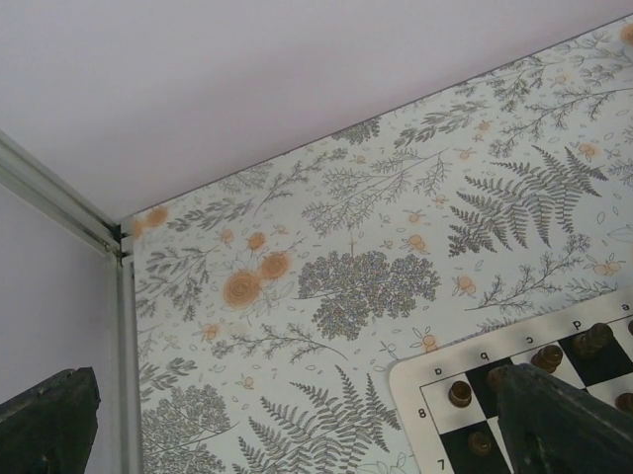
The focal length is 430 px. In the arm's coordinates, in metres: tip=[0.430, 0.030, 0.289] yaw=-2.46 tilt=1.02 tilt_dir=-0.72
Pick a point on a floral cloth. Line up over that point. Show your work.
Floral cloth: pixel (505, 199)
Spot straight below the gripper: (398, 467)
Offset right in the image ≈ 0.129 m
Offset up in the image ≈ 0.218 m
Image right, in the arm's axes = (cos(yaw), sin(yaw)) = (cos(-2.46), sin(-2.46)) = (-0.777, -0.630)
Image up, in the arm's axes = (-sin(yaw), cos(yaw)) = (0.630, -0.777)
Move = offset right · image right + offset up · image up = 0.129 · (-0.777, -0.630) + 0.218 · (0.630, -0.777) = (0.037, -0.251) m
Goal = tip + move = (0.430, 0.030) + (0.037, -0.251) = (0.467, -0.221) m
Distance to move = √(0.037² + (-0.251)²) = 0.254 m
Lined up before the move (within 0.02 m)? 0.254 ≥ 0.02, so no
